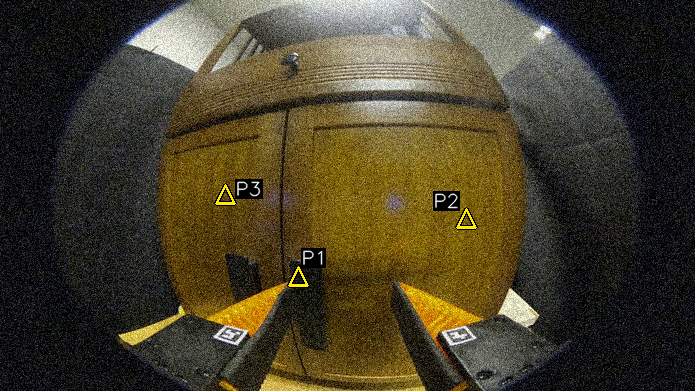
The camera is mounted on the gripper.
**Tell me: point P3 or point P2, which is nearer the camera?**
Point P2 is nearer.

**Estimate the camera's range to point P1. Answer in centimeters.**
Approximately 18.1 centimeters.

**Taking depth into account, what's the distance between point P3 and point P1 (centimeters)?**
I'd say 14.6 centimeters.

